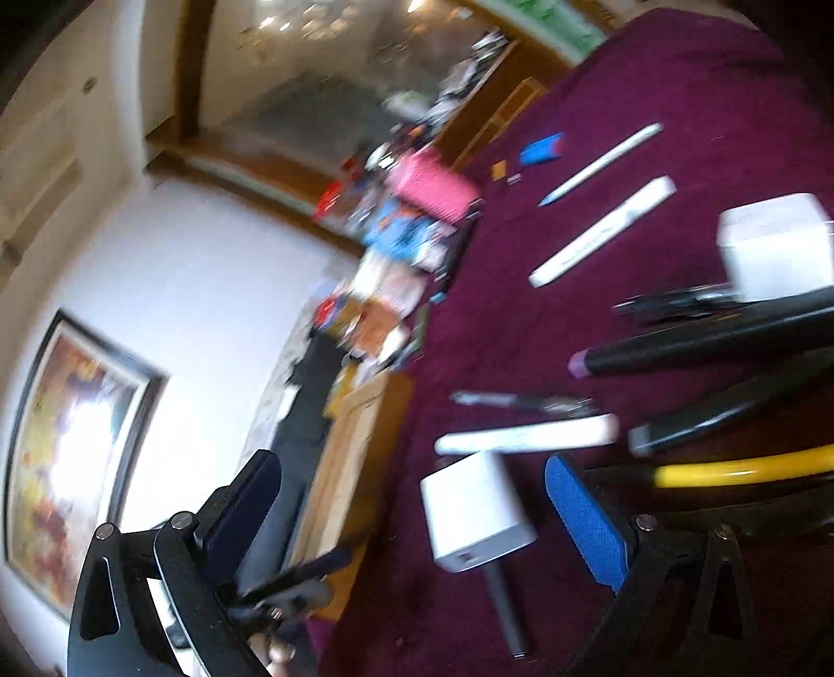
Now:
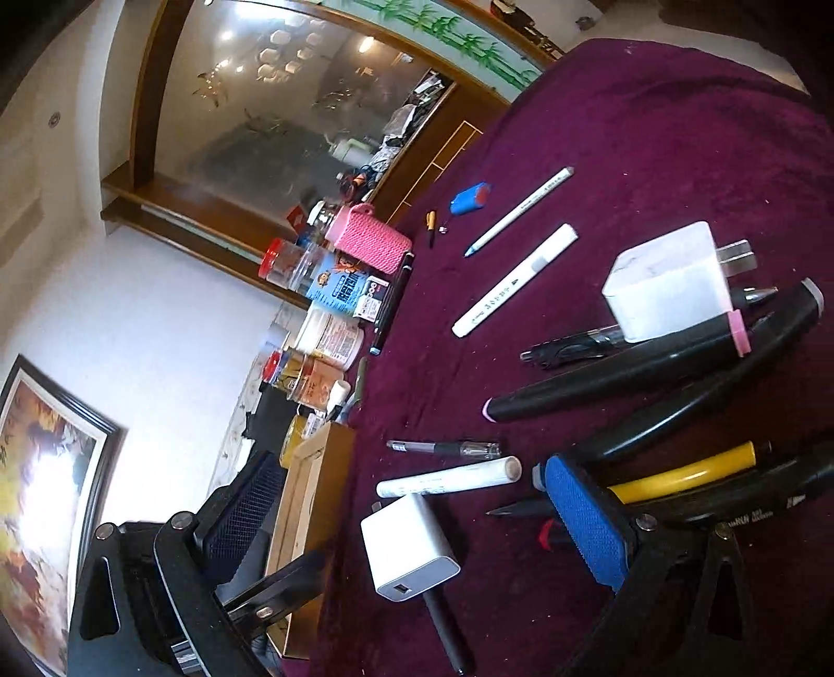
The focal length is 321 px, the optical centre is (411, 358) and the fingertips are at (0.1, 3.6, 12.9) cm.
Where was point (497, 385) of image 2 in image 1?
[584, 338]
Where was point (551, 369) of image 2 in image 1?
[648, 324]
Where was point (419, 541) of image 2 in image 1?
[489, 506]
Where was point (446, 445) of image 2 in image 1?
[526, 399]
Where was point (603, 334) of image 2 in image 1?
[710, 291]
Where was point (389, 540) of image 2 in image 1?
[456, 503]
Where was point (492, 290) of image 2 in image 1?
[575, 241]
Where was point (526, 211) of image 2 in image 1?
[612, 163]
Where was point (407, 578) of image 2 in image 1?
[475, 547]
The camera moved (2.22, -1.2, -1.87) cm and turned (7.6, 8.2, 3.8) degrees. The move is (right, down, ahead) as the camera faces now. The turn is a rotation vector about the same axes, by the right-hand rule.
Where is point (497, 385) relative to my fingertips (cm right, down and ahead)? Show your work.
Match in image 1: (584, 338)
Lens distortion: too large to triangulate
Depth ≈ 20.1 cm
Right of the camera = (x - centre x) × depth / focal length = (497 - 411) × 20.1 / 321 = 5.4 cm
Down from the camera = (y - centre y) × depth / focal length = (385 - 358) × 20.1 / 321 = 1.7 cm
From the fingertips = (right, down, depth) - fingertips = (5.4, 1.7, 20.1) - (0.1, 3.6, 12.9) = (5.3, -1.9, 7.2) cm
Between the fingers? no
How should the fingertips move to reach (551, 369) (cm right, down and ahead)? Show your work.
Match in image 1: (648, 324)
Lens distortion: too large to triangulate
Depth ≈ 16.4 cm
Right of the camera ≈ 7.6 cm
Down from the camera ≈ 0.6 cm
From the fingertips = (right, down, depth) - fingertips = (7.6, 0.6, 16.4) - (0.1, 3.6, 12.9) = (7.5, -3.0, 3.5) cm
Between the fingers? no
